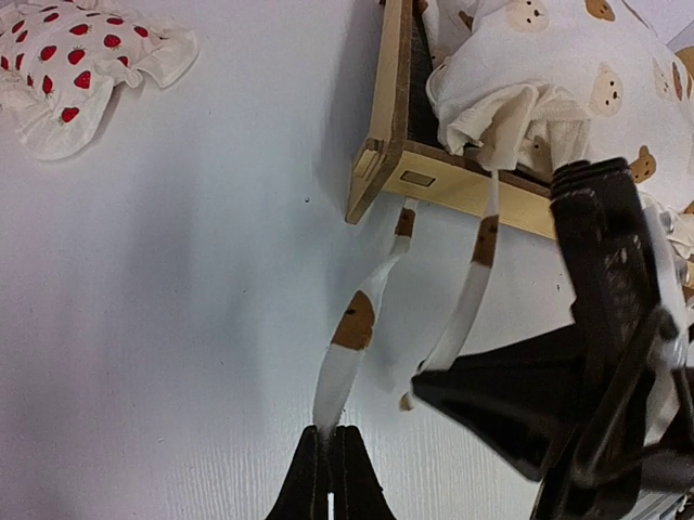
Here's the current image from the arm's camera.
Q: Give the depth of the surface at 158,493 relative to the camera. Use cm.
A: roughly 20.7 centimetres
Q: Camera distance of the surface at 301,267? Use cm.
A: roughly 28.2 centimetres
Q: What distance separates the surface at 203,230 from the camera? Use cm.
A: roughly 27.4 centimetres
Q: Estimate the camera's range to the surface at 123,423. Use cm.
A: roughly 21.8 centimetres
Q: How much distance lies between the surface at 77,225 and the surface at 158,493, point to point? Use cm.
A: roughly 21.9 centimetres
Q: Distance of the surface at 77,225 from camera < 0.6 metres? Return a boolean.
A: true
